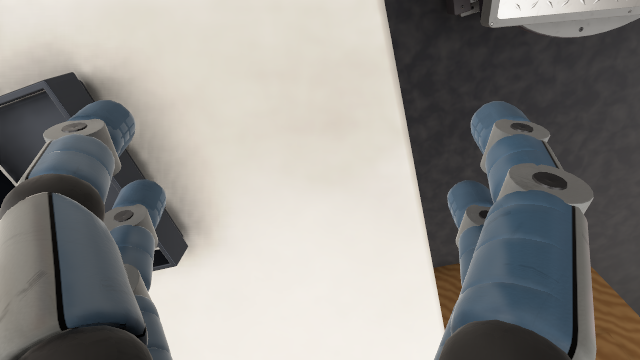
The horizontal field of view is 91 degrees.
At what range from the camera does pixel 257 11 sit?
6.88 inches

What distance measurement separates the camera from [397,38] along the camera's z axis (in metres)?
0.871

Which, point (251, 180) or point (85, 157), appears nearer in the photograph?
point (85, 157)

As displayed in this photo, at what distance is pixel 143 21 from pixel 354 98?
12.9 centimetres

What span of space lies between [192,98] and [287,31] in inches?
2.88

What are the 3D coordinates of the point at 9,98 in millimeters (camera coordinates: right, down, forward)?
(-168, -44, 171)

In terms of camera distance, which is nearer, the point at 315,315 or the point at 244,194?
the point at 244,194

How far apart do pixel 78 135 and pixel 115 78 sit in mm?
127

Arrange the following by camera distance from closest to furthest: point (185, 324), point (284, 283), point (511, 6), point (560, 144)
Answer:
point (284, 283) → point (185, 324) → point (511, 6) → point (560, 144)

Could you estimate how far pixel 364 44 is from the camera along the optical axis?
181 millimetres

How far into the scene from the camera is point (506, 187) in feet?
0.256

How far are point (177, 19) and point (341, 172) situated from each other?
0.135 m

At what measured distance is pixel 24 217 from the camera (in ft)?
0.199

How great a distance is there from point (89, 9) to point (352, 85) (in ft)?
0.506

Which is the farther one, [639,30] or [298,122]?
[639,30]

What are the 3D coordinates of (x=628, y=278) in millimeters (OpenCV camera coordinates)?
(1240, 396, 1274)

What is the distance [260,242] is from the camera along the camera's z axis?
0.844ft

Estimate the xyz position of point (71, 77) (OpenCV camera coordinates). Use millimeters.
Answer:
(-143, -59, 182)

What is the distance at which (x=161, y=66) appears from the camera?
19.1 cm

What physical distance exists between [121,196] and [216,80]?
95 mm

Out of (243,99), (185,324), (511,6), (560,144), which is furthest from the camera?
(560,144)

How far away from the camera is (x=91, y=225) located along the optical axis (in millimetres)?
63

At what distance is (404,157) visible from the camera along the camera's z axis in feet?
0.706
